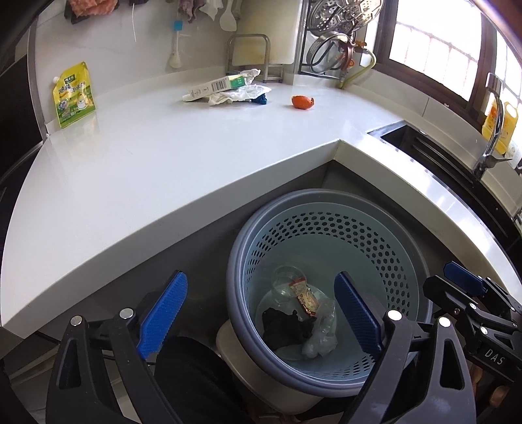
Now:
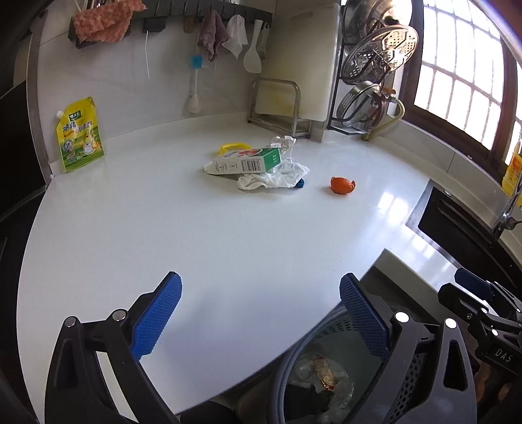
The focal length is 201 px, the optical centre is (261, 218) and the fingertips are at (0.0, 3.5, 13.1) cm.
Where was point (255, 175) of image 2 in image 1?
[223, 92]
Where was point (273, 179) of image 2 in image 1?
[237, 94]
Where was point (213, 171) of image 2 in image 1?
[190, 99]
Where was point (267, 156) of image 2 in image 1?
[233, 79]
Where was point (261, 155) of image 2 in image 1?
[228, 78]
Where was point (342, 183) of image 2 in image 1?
[301, 99]
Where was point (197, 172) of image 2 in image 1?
[177, 102]
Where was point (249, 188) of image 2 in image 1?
[218, 102]
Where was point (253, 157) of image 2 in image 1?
[221, 79]
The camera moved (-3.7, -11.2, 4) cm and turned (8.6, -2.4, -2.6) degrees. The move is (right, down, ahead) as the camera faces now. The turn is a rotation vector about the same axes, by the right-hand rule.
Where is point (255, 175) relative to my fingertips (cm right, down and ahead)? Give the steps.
In image 1: (223, 92)
Lens distortion: too large to triangulate
Depth ≈ 29.1 cm
Right of the camera ≈ -0.8 cm
Down from the camera ≈ -6.4 cm
Offset = (right, down, depth) - fingertips = (-0.8, -6.4, 29.1) - (0.0, 3.5, 13.1) = (-0.8, -9.9, 16.0) cm
Would closing now pinch that exact spot? no
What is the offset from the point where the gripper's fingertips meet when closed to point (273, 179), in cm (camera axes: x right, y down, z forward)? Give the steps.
In image 1: (237, 94)
Lens distortion: too large to triangulate
Depth ≈ 29.3 cm
Right of the camera = (x - centre x) × depth / focal length = (273 - 261) × 29.3 / 201 = 1.7 cm
Down from the camera = (y - centre y) × depth / focal length = (179 - 218) × 29.3 / 201 = -5.7 cm
Offset = (right, down, depth) - fingertips = (1.7, -5.7, 29.3) - (0.0, 3.5, 13.1) = (1.7, -9.2, 16.2) cm
Would closing now pinch that exact spot? no
